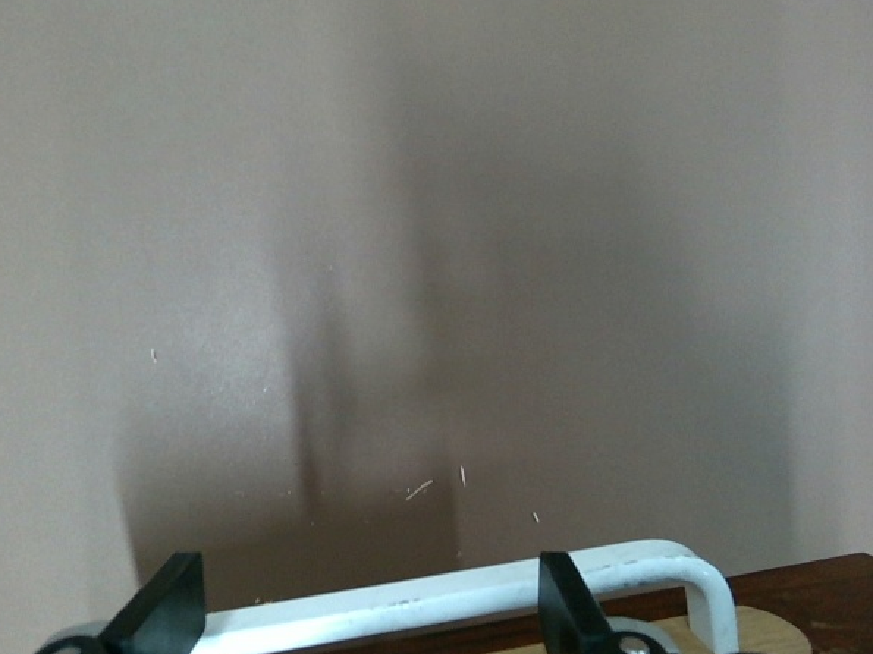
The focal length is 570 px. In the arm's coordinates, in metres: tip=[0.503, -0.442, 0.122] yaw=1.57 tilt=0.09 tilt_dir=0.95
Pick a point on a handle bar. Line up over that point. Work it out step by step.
Handle bar: at (433, 597)
Spot straight below the gripper: (372, 568)
Gap right in the image ~ 0.016 m
Gap up in the image ~ -0.002 m
Image right, in the arm's axes = (cos(yaw), sin(yaw)) = (cos(1.57), sin(1.57)) = (0.001, 1.000)
Image up, in the arm's axes = (-sin(yaw), cos(yaw)) = (-1.000, 0.001)
Move = gap right * image right + gap up * image up = 0.016 * (0.001, 1.000) + (-0.002) * (-1.000, 0.001) = (0.002, 0.016) m
New position = tip + move = (0.503, -0.442) + (0.002, 0.016) = (0.505, -0.426) m
Length of the move = sqrt(0.002**2 + 0.016**2) = 0.016 m
Lined up already (within 0.02 m)? 0.016 < 0.02, so yes
